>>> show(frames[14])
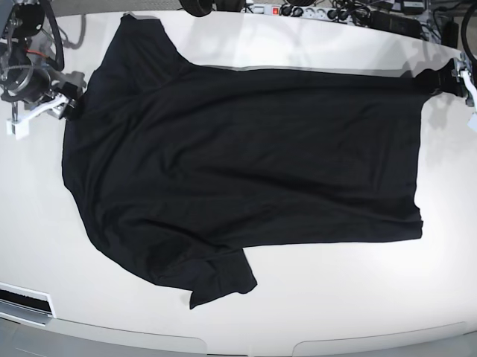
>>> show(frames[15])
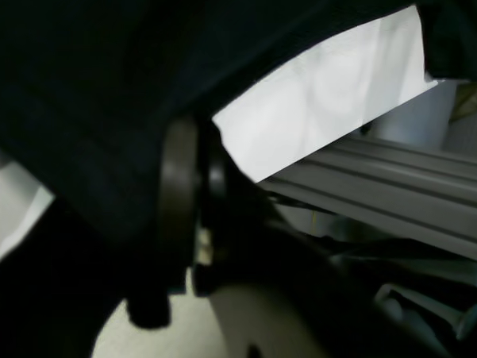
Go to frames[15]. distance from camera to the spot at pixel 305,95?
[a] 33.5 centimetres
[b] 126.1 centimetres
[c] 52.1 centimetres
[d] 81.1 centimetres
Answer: a
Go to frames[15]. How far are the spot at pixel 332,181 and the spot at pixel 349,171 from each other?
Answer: 1.9 centimetres
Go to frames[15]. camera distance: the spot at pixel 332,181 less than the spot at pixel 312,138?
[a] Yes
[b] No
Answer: b
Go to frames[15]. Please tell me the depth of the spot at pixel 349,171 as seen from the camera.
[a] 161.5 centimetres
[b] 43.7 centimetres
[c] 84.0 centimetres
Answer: b
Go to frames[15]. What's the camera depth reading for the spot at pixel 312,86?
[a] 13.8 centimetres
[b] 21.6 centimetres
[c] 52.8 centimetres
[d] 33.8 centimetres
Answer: d
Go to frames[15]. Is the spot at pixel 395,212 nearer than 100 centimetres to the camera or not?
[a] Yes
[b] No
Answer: a
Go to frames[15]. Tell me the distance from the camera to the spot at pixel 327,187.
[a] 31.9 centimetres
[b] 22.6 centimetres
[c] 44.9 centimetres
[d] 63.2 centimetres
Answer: c
